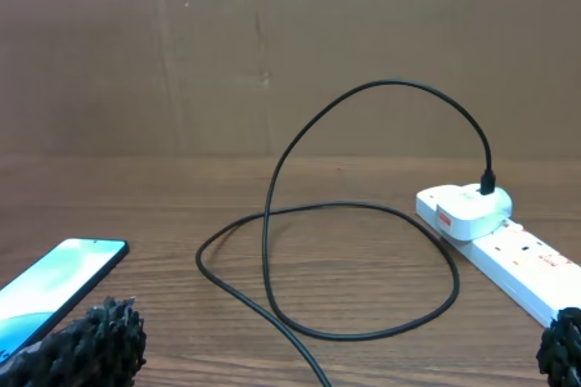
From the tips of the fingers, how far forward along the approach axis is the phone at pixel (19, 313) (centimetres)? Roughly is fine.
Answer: Roughly 19 cm ahead of the tips.
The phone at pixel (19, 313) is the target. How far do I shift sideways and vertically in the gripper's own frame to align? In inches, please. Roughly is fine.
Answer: You'd move 11 in left and 7 in down.
